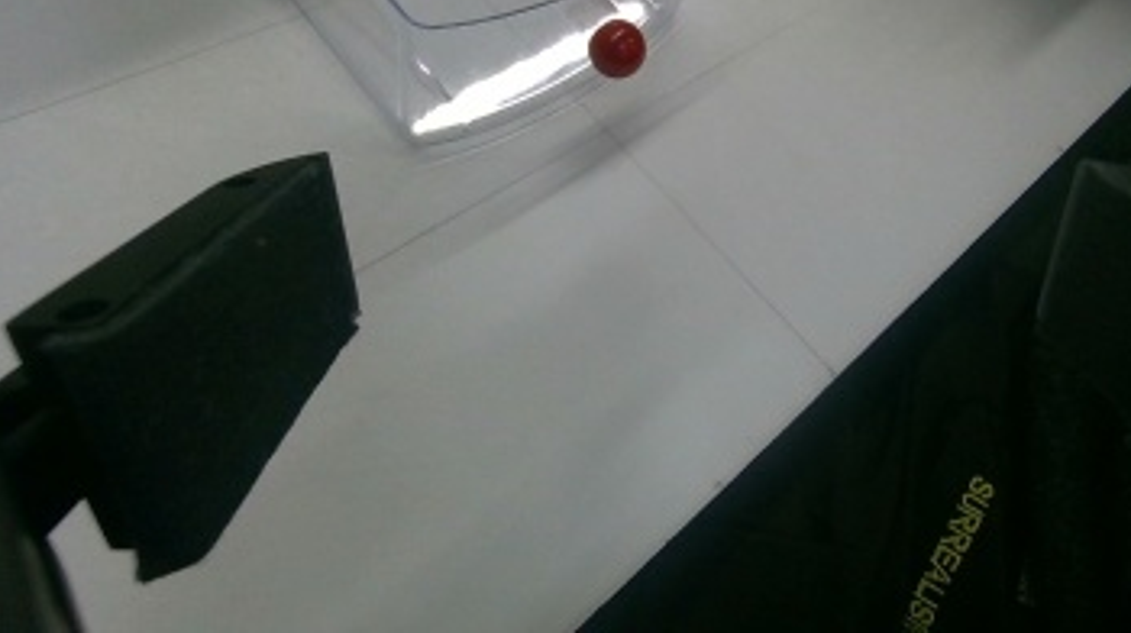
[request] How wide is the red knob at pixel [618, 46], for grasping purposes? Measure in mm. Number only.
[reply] 16
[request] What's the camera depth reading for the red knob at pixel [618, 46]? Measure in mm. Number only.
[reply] 204
